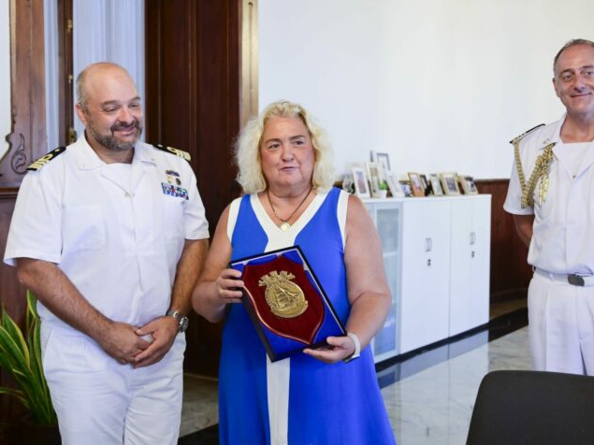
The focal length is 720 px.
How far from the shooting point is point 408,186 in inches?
231

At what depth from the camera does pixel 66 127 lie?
13.6 feet

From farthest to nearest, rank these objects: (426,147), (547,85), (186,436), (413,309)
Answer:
(547,85) > (426,147) > (413,309) > (186,436)

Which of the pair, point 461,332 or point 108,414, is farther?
point 461,332

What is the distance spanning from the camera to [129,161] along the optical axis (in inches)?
93.1

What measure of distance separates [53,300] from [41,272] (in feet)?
0.30

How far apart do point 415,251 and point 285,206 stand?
3503 millimetres

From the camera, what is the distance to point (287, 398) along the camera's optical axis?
1996 millimetres

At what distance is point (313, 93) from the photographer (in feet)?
17.3

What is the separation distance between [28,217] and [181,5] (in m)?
2.75

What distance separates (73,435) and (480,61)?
617cm

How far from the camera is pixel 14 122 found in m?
3.34

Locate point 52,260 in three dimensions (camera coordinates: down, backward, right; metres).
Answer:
(0.11, -2.17, -0.74)

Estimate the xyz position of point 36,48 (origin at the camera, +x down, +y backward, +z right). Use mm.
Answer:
(-824, -3404, -1229)

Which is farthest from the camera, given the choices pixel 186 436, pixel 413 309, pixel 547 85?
pixel 547 85

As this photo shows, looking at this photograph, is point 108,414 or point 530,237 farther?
point 530,237

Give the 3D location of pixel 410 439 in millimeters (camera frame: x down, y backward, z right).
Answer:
(1135, -3749, 591)

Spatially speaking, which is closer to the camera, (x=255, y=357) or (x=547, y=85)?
(x=255, y=357)

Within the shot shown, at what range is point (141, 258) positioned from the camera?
229cm

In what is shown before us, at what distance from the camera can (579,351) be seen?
8.54 feet

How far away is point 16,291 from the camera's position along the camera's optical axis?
133 inches

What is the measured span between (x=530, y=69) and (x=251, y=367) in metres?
6.98

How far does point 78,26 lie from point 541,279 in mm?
2993
